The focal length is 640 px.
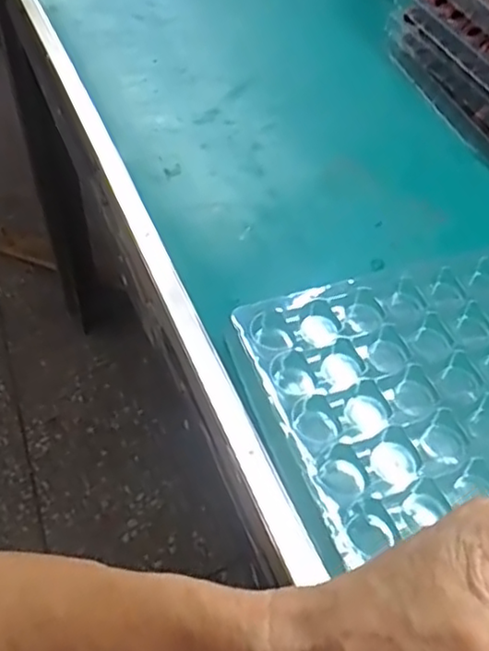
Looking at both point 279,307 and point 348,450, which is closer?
point 348,450

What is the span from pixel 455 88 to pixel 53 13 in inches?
17.90

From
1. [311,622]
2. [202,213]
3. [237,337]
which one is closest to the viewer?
[311,622]

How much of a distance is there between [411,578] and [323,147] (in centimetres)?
45.4

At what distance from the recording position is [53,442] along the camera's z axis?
3.881ft

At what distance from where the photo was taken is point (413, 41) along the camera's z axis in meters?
0.680

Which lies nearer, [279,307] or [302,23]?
[279,307]

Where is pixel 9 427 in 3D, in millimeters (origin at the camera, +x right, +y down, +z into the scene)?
(-409, 175, 1169)

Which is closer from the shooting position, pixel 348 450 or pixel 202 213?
pixel 348 450

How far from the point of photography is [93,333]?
129.9cm

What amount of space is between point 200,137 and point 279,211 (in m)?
0.120

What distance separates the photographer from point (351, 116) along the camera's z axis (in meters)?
0.634

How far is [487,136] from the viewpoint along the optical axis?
0.584 metres

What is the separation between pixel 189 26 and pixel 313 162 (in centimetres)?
27.6

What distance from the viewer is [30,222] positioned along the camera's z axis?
1507 mm

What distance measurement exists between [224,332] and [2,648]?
0.214 metres

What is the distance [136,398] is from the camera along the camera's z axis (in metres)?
1.251

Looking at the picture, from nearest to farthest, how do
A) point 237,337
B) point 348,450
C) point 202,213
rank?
point 348,450, point 237,337, point 202,213

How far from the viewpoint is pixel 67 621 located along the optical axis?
0.264m

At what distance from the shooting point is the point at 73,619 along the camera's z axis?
0.264 metres

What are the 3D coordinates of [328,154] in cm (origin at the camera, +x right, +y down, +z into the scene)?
(7.9, -16.0, 58.6)

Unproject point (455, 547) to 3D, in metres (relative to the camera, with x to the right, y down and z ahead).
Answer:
(0.069, 0.072, 0.215)

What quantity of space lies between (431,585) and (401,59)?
638mm
